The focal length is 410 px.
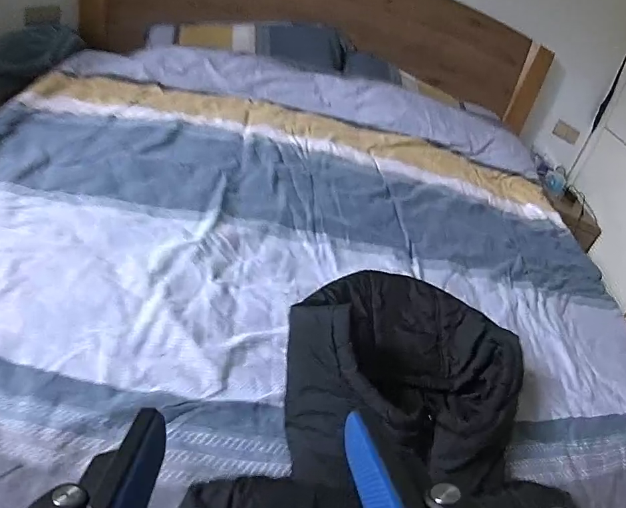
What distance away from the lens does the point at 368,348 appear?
47.2 cm

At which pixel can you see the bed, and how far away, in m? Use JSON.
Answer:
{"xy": [102, 234], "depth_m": 0.545}

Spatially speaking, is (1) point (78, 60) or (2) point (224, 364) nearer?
(2) point (224, 364)

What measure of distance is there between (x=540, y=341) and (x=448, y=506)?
2.339ft

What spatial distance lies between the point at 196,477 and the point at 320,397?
5.78 inches

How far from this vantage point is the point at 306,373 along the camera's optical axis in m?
0.398

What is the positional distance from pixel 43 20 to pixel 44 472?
1.617 meters

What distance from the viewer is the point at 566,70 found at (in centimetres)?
148.2

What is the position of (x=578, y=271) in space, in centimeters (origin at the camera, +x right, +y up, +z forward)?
(72.2, -2.0, 93.8)

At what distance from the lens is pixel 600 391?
61.0 cm

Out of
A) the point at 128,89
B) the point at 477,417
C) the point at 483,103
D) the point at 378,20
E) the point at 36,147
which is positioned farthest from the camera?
the point at 483,103

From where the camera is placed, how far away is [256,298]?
541mm

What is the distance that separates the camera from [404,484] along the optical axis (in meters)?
0.079

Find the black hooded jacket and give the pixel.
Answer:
(401, 393)

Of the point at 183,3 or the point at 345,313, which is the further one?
the point at 183,3

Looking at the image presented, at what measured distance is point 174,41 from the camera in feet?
3.878

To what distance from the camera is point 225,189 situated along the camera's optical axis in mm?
711

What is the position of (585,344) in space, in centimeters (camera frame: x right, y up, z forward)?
(58.9, -16.4, 71.5)

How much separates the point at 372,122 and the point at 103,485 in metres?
1.213
